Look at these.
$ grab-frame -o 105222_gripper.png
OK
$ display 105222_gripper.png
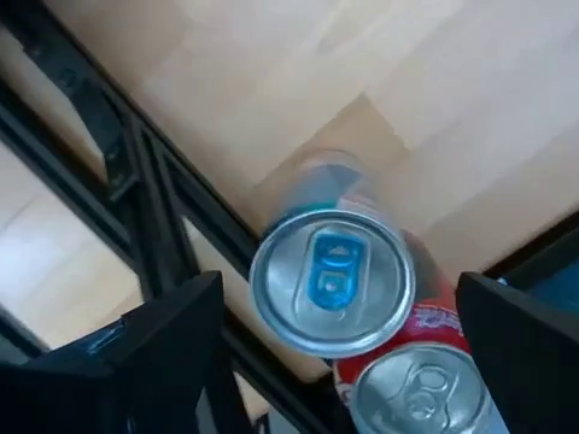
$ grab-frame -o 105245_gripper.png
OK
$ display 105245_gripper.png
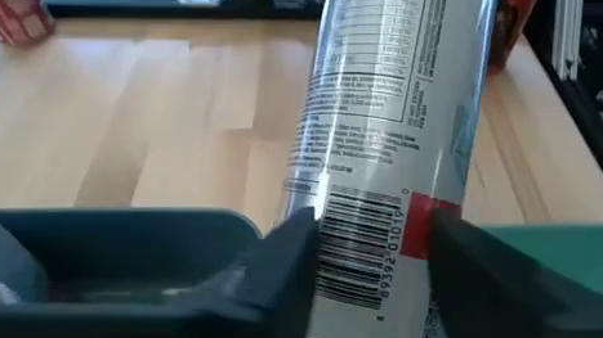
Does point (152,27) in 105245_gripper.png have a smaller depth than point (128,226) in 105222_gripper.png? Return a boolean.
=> false
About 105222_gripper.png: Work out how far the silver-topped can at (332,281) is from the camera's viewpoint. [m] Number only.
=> 0.129
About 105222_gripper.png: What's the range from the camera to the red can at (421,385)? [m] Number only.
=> 0.144
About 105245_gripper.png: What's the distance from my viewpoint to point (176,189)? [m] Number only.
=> 0.364
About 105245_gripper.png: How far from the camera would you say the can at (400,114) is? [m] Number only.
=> 0.105
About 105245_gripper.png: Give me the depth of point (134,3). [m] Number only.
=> 0.524
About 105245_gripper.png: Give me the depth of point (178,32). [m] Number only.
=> 0.508
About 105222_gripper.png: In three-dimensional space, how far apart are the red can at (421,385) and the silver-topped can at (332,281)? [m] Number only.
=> 0.056
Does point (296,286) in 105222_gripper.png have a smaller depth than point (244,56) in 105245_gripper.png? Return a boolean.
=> true
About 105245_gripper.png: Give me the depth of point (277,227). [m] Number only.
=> 0.091
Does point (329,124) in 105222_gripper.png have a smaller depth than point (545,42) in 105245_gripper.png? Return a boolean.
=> true
